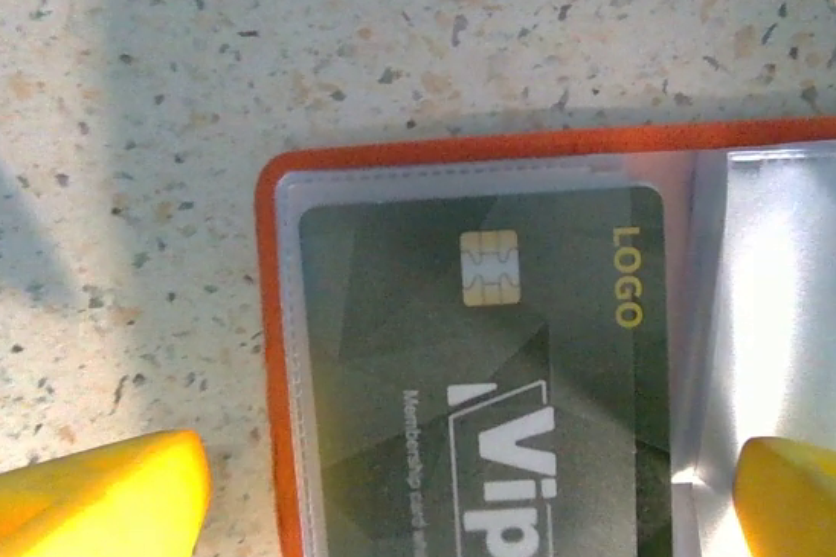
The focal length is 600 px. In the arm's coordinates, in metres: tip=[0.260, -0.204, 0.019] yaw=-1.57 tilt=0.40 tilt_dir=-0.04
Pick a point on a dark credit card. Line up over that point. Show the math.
Dark credit card: pixel (490, 386)
Going straight down, the gripper lands at: (468, 467)
Offset right in the picture ~ 0.004 m
Offset up in the picture ~ 0.013 m
Picture right, in the arm's axes = (cos(yaw), sin(yaw)) = (cos(-1.57), sin(-1.57)) = (0.001, -1.000)
Picture up, in the arm's axes = (-sin(yaw), cos(yaw)) = (1.000, 0.001)
Move = offset right * picture right + offset up * picture up = 0.004 * (0.001, -1.000) + 0.013 * (1.000, 0.001) = (0.013, -0.004) m
Target = tip + move = (0.260, -0.204) + (0.013, -0.004) = (0.273, -0.208) m
Length of the move = sqrt(0.013**2 + (-0.004)**2) = 0.014 m
Lined up to begin with (within 0.02 m)? 0.014 < 0.02, so yes
